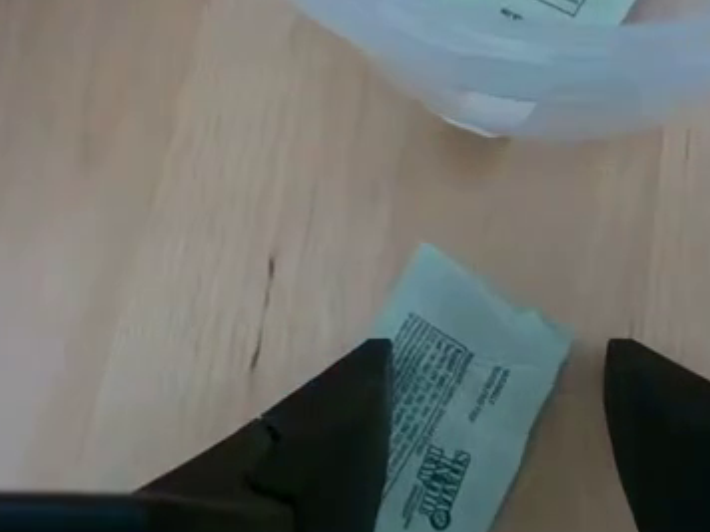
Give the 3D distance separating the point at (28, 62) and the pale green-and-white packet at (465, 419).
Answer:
They're about 112 mm apart.
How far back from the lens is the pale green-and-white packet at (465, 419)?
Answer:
I'd say 104 mm.
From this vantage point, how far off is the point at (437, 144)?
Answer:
It's roughly 117 mm from the lens.
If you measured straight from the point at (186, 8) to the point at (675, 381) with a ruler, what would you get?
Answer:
About 114 mm.
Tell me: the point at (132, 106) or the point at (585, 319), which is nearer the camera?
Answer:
The point at (585, 319), it seems.
